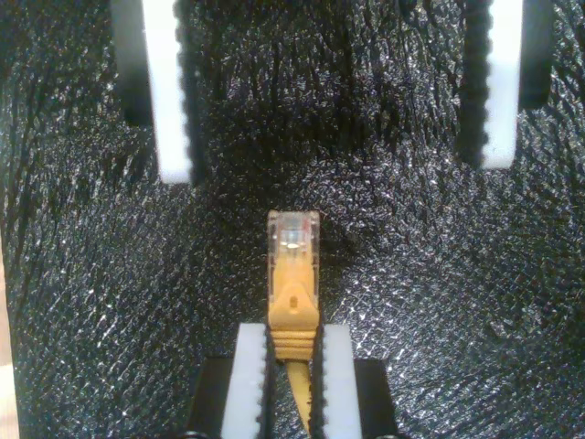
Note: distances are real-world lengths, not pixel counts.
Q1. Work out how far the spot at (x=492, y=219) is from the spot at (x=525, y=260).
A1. 3.7 centimetres

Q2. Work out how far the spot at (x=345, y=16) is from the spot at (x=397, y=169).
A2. 11.7 centimetres

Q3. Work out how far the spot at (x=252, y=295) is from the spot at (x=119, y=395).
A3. 12.2 centimetres

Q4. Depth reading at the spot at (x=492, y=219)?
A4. Looks like 40.8 centimetres.

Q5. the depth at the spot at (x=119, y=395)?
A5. Somewhere near 41.0 centimetres.

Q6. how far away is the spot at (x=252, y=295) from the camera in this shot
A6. Depth: 40.8 centimetres.

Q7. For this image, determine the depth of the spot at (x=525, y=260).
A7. Somewhere near 40.6 centimetres.

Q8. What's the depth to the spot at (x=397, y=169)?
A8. It's 40.9 centimetres away.

